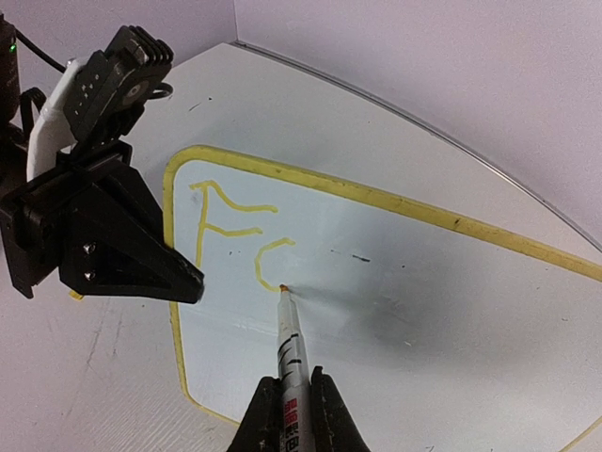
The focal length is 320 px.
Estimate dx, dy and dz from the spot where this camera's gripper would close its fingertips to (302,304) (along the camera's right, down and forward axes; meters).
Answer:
(0.001, -0.014, 0.057)

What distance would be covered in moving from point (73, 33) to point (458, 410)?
668mm

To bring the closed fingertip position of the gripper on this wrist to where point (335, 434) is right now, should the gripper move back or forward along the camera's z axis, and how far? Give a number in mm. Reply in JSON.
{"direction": "back", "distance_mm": 34}

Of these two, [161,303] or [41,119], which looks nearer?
[41,119]

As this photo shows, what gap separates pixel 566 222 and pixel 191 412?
556 millimetres

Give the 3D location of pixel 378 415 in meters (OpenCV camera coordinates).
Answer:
(0.052, 0.117, 0.173)

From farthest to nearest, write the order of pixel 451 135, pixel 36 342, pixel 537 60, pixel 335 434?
pixel 451 135
pixel 537 60
pixel 36 342
pixel 335 434

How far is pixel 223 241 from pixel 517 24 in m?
0.431

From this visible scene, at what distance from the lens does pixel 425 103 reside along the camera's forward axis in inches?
18.57

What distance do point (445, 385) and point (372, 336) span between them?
5.5 centimetres

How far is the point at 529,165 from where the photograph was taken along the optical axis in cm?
39.8

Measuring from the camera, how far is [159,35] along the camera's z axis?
52.2cm

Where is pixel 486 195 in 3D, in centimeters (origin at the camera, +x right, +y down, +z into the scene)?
(26.2, -4.2, 38.8)

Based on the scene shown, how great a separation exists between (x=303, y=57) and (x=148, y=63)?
549 mm

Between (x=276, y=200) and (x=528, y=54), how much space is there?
41.1 cm

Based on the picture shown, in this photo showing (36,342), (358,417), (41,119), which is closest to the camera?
(41,119)

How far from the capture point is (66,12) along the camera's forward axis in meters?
0.349

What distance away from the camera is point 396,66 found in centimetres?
46.4

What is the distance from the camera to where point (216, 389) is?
21.3cm

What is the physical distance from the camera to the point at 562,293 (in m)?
0.106

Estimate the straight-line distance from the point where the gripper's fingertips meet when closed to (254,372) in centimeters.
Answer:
10.6

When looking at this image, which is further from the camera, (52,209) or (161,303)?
(161,303)

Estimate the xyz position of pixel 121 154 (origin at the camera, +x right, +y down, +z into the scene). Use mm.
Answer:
(-112, -47, 187)

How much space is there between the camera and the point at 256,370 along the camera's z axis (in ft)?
0.615

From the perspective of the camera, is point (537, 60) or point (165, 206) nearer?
point (165, 206)

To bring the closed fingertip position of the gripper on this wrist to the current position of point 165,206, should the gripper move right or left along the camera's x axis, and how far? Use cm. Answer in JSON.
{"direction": "left", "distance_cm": 6.6}

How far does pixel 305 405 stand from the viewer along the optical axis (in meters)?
0.078
